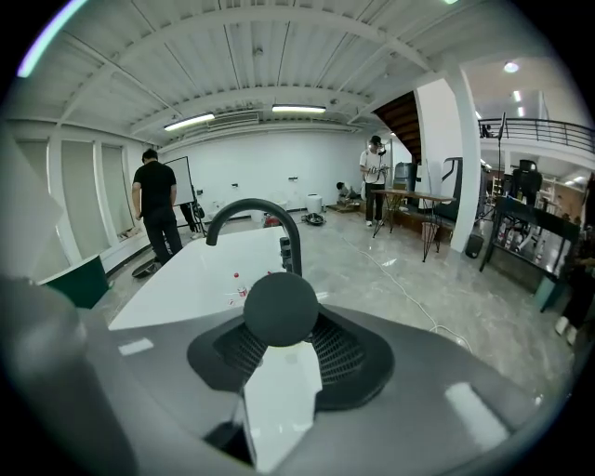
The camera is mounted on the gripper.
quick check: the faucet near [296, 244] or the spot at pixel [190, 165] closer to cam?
the faucet near [296, 244]
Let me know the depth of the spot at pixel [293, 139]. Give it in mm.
approximately 3896mm
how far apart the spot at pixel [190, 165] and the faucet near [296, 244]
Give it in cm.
approximately 503.3cm
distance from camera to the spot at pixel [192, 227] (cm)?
approximately 307.1cm
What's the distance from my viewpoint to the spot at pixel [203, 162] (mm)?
approximately 3586mm
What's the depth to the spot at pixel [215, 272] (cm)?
approximately 101.5cm
